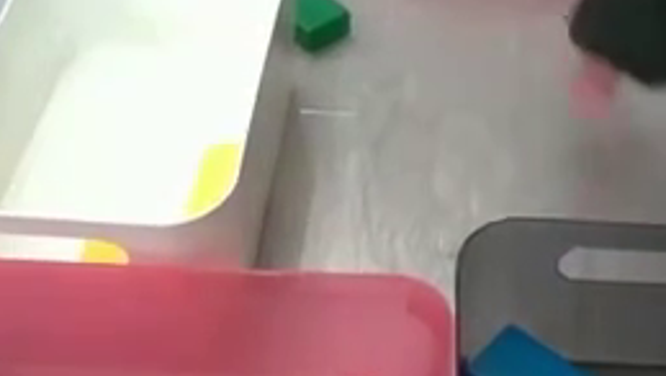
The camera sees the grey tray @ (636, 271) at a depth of thirty-one centimetres.
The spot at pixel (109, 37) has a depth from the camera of forty-six centimetres.
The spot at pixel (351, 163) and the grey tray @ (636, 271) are sixteen centimetres apart.
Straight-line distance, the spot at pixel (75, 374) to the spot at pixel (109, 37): nineteen centimetres.
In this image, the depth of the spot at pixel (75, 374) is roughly thirty-four centimetres.
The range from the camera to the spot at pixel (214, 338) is thirty-three centimetres.
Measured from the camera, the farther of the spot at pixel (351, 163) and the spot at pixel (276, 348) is the spot at pixel (351, 163).
